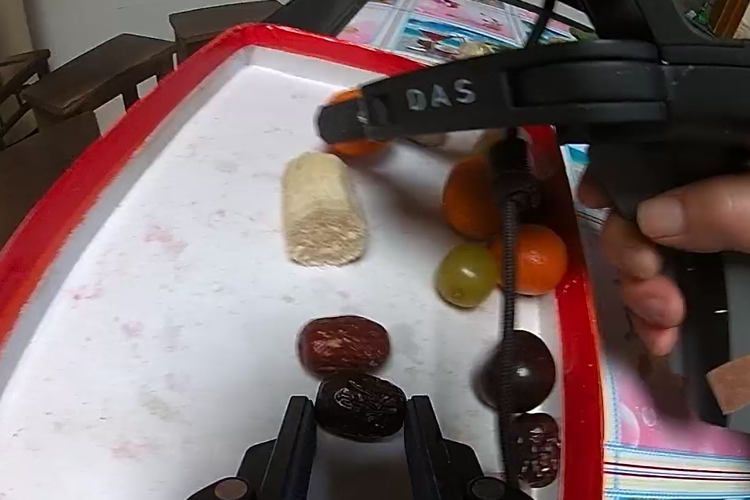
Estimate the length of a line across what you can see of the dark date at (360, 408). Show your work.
Actual span ~ 2.1 cm
Edges: (353, 441), (368, 373)
Span in pixels = sqrt((368 - 353)**2 + (441 - 373)**2) = 70 px
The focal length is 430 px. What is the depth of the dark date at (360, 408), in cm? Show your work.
Distance from the camera = focal length * actual span / span in pixels = 430 * 2.1 / 70 = 12.9 cm
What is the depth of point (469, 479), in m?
0.084
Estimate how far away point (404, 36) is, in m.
0.350
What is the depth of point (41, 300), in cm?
12.8
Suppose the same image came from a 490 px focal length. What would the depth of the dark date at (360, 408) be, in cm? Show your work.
Distance from the camera = focal length * actual span / span in pixels = 490 * 2.1 / 70 = 14.7 cm
